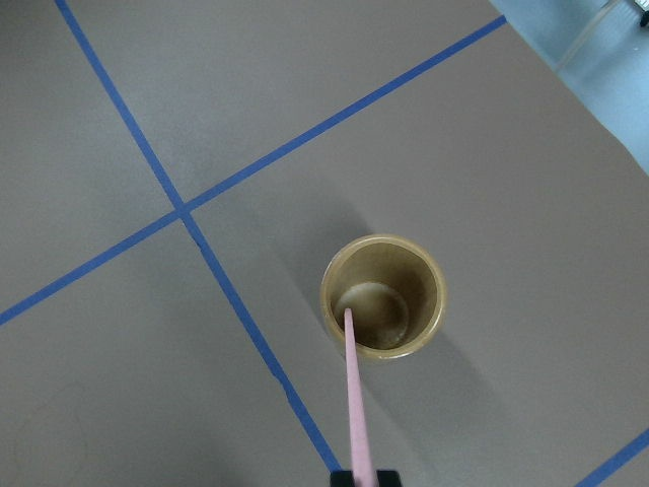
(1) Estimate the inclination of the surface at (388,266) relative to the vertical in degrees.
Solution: 6°
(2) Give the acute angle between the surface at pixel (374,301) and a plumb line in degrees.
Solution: 81°
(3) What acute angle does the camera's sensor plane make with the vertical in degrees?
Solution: 75°
